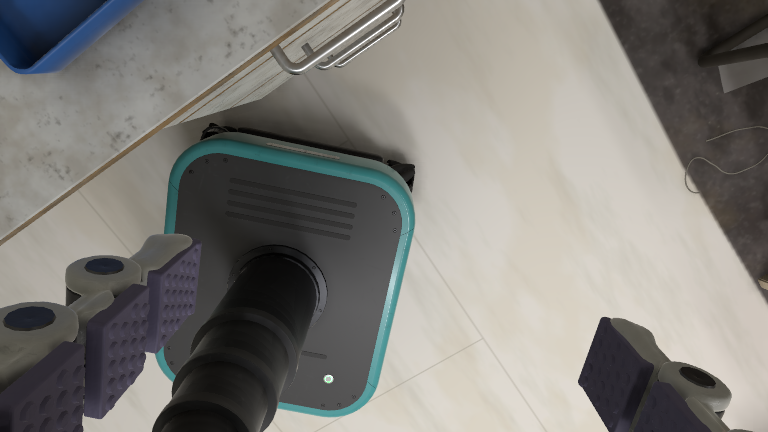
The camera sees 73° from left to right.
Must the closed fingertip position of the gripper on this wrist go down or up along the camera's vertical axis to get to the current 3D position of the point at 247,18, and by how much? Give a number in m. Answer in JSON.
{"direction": "up", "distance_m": 0.156}

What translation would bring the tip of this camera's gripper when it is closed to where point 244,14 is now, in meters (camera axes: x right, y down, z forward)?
(-0.094, -0.158, 0.191)

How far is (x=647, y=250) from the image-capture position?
1246mm

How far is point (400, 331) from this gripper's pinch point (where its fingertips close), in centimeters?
120.2

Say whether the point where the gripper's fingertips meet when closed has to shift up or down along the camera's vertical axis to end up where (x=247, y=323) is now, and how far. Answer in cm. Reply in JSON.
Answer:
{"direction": "down", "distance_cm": 12.9}

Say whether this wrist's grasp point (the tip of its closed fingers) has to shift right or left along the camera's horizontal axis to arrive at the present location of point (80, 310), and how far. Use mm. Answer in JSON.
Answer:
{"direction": "left", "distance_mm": 62}

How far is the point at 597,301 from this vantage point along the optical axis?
1.29 metres

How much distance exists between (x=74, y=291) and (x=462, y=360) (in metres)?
1.31

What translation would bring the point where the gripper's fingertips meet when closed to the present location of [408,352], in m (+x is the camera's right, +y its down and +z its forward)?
(0.059, 0.321, 1.189)

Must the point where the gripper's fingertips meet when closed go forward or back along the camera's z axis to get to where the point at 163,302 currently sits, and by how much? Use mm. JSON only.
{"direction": "back", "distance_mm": 23}

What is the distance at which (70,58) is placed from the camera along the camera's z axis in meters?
0.34

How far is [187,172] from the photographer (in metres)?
0.96

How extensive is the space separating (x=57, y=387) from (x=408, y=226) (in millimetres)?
910

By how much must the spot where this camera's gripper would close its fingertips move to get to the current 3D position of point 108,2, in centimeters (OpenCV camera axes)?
(-16.4, -15.3, 15.8)

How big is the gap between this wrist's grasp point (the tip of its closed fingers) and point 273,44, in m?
0.26

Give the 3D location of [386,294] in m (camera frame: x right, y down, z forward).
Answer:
(0.005, 0.155, 1.029)

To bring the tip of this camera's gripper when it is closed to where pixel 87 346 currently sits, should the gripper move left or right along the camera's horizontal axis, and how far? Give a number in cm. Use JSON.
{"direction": "left", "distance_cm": 6.0}

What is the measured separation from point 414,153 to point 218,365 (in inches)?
26.57

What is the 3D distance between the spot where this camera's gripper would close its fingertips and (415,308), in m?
1.17

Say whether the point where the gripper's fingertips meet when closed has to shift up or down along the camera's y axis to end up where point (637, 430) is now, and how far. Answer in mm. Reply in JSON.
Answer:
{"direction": "down", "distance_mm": 22}
